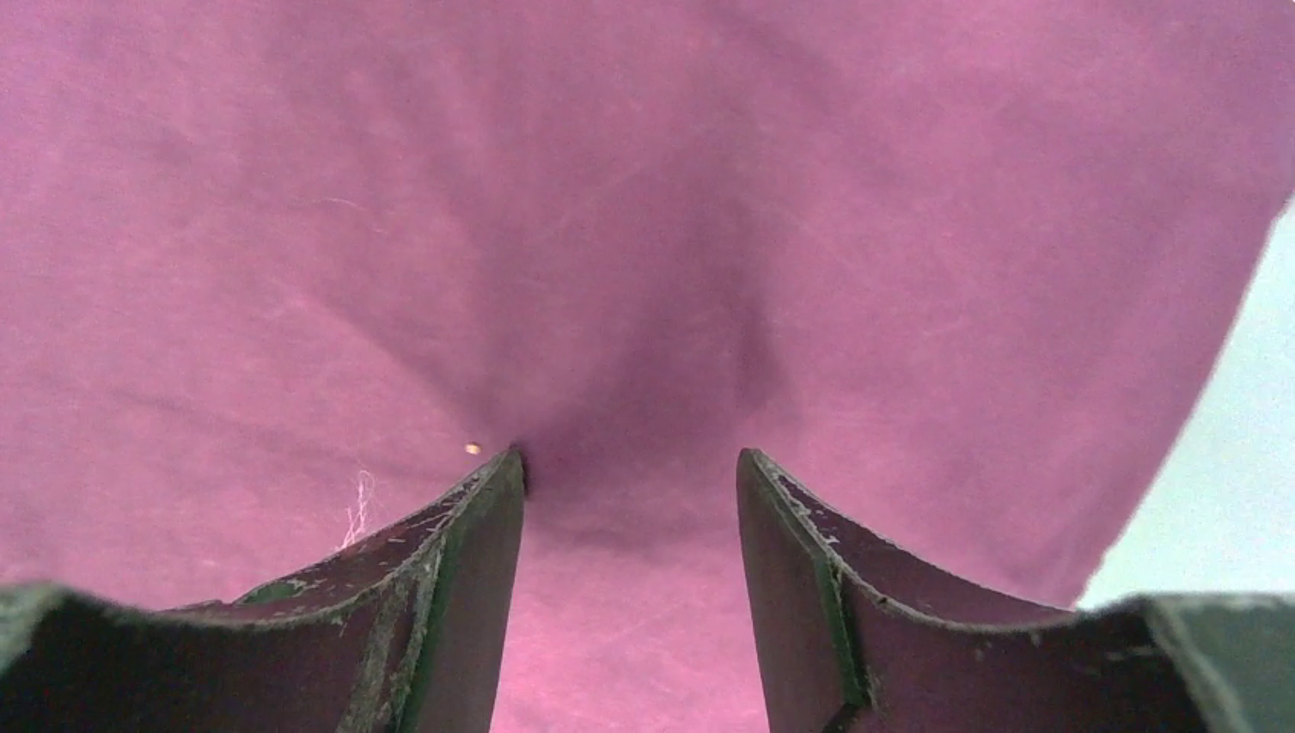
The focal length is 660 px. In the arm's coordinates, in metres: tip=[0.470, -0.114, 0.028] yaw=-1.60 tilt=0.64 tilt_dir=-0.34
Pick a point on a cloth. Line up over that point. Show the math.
Cloth: pixel (636, 235)
Spot straight below the gripper: (619, 457)
Error right in the picture: about 0.004 m
Error up in the picture: about 0.051 m
Picture right, in the arm's axes = (cos(yaw), sin(yaw)) = (cos(-1.60), sin(-1.60)) = (-0.029, -1.000)
Picture up, in the arm's axes = (-sin(yaw), cos(yaw)) = (1.000, -0.029)
Move = error right * picture right + error up * picture up = 0.004 * (-0.029, -1.000) + 0.051 * (1.000, -0.029) = (0.051, -0.005) m
New position = tip + move = (0.470, -0.114) + (0.051, -0.005) = (0.521, -0.119) m
Length of the move = sqrt(0.051^2 + (-0.005)^2) = 0.051 m
Lined up to begin with (within 0.02 m)? 0.051 >= 0.02, so no
